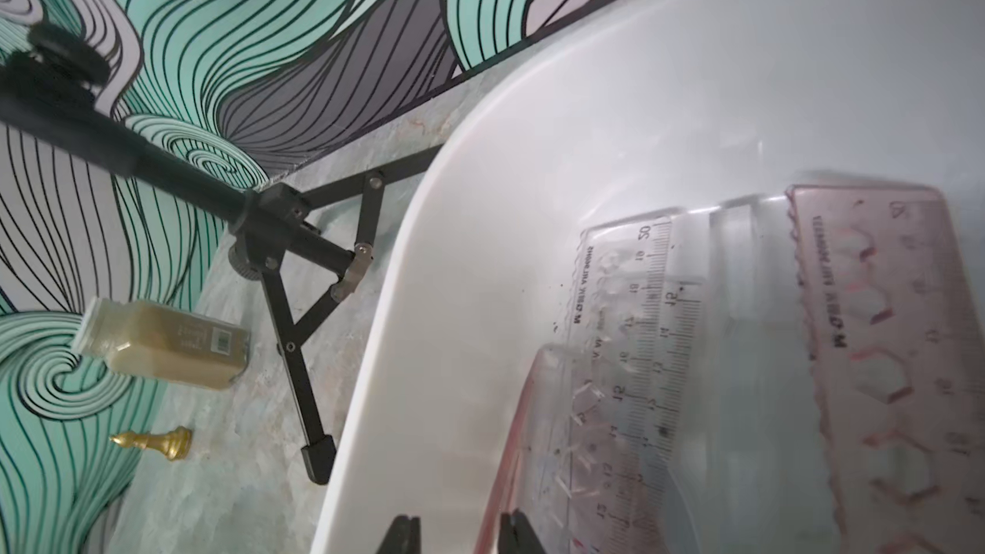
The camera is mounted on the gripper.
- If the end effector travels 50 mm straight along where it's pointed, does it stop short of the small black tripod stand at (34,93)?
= yes
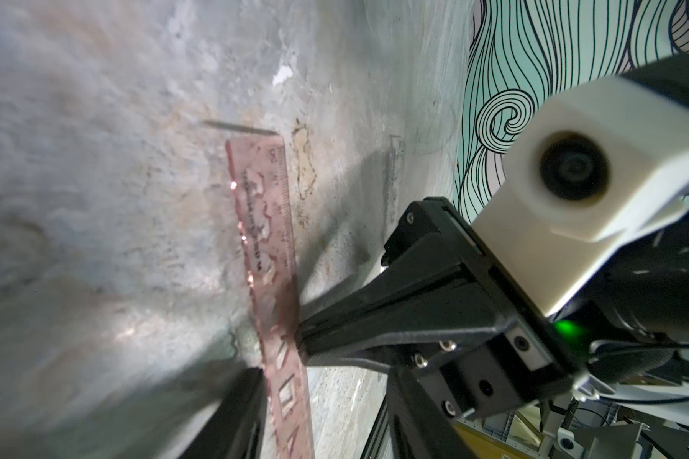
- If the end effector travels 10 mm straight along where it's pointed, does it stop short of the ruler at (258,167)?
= yes
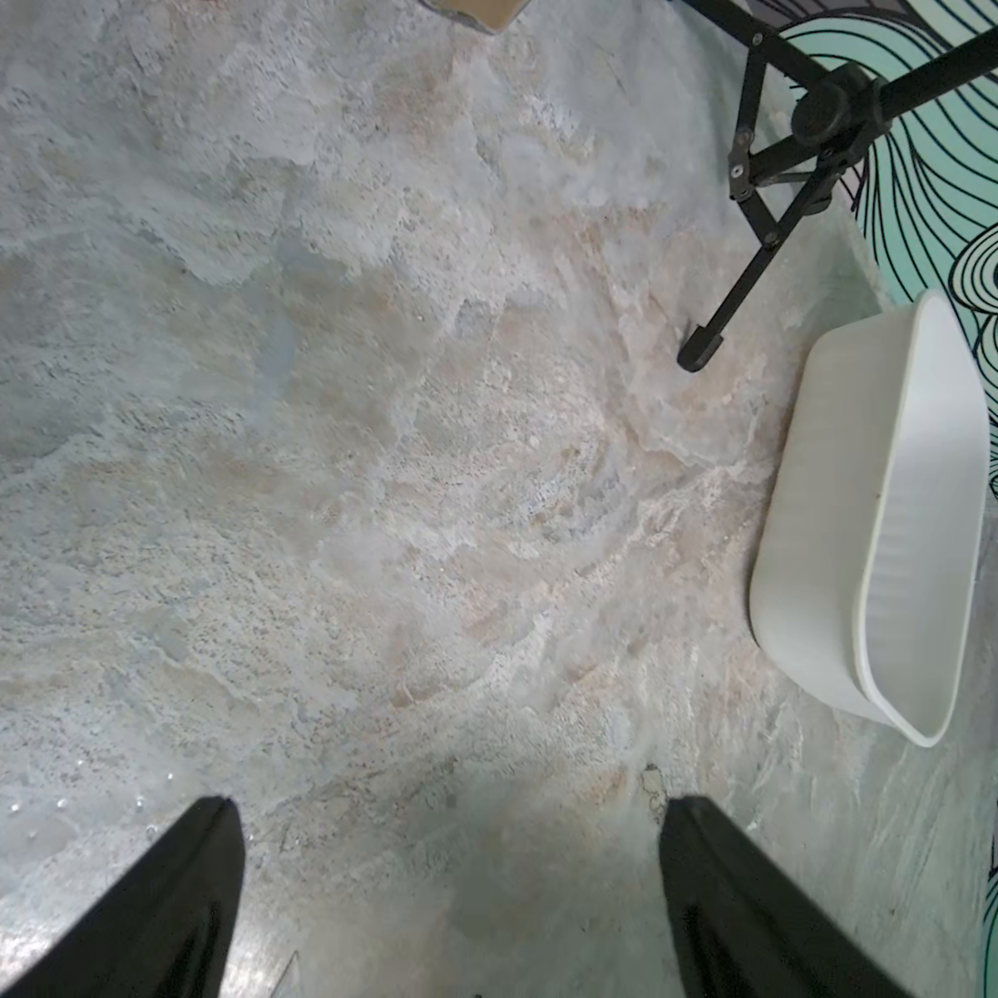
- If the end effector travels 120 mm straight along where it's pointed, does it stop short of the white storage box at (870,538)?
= yes
